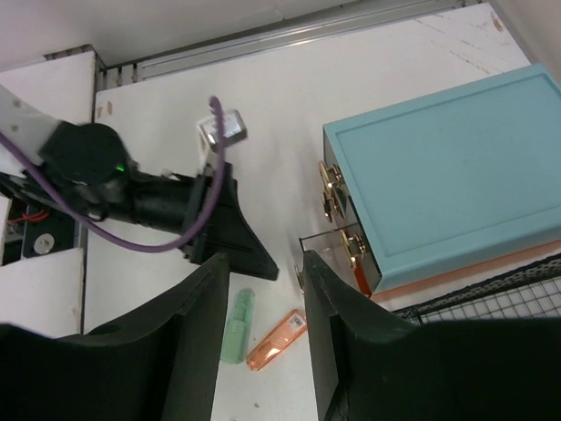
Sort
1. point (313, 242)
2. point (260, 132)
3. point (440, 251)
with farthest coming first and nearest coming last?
point (260, 132) > point (313, 242) > point (440, 251)

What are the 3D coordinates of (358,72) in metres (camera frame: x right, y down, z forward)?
(0.125, -0.221, 0.576)

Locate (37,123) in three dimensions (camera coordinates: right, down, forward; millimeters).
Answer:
(-214, -77, 313)

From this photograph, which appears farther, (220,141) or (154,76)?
(154,76)

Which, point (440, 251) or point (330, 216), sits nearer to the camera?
point (440, 251)

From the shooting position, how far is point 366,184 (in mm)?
326

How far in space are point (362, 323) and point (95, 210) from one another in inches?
13.46

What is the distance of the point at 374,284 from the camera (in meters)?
0.323

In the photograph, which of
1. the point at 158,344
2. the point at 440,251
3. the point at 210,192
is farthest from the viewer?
the point at 210,192

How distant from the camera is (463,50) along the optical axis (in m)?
0.570

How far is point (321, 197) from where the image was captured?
489mm

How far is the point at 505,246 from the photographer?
30.3 centimetres

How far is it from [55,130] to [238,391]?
0.321 meters

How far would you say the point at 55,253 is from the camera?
499 millimetres

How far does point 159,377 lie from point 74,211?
1.114 ft

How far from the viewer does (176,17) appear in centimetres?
66.6

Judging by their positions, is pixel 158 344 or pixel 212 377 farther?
pixel 212 377

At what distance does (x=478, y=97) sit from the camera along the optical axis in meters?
0.352

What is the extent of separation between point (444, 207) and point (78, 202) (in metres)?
0.337

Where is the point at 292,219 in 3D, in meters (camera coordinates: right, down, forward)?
(0.016, 0.012, 0.481)

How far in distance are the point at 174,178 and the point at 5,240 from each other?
331 millimetres

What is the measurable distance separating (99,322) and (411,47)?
61.6cm

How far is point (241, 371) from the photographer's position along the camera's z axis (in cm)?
40.8
